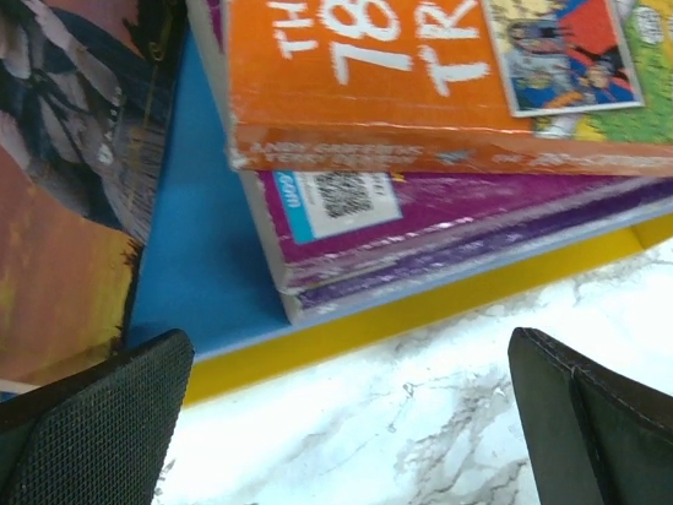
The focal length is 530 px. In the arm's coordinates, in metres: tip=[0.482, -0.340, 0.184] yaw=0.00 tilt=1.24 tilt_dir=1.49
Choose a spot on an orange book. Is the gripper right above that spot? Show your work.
Orange book: at (617, 74)
Where the gripper would land: (292, 405)
Offset right in the image ≈ 0.057 m
Offset up in the image ≈ 0.059 m
Image right, in the arm's axes = (cos(yaw), sin(yaw)) = (cos(0.00), sin(0.00)) = (1.000, 0.000)
Image up, in the arm's axes = (-sin(yaw), cos(yaw)) = (0.000, 1.000)
Move = offset right · image right + offset up · image up = 0.057 · (1.000, 0.000) + 0.059 · (0.000, 1.000) = (0.057, 0.059) m
Goal = tip + move = (0.482, -0.340) + (0.057, 0.059) = (0.539, -0.281) m
Length of the move = √(0.057² + 0.059²) = 0.082 m
Lined up (within 0.02 m)? 0.082 ≥ 0.02, so no
